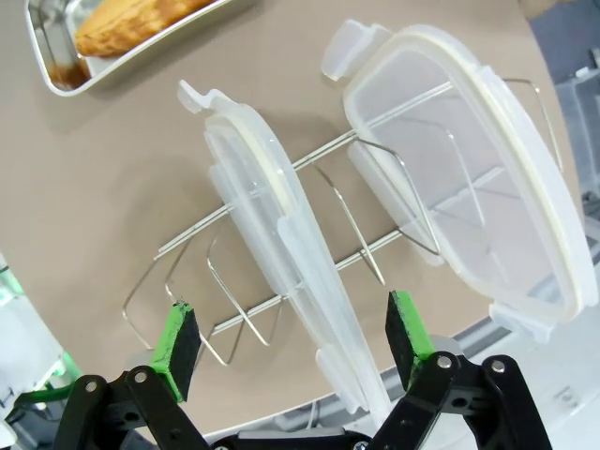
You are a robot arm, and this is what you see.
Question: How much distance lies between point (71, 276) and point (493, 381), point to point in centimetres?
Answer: Looks like 34.6 cm.

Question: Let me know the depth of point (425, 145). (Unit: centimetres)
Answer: 25.7 cm from the camera.

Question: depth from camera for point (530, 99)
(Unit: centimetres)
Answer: Estimated at 24.8 cm.

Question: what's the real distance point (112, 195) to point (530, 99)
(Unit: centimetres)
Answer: It comes to 38.7 cm.

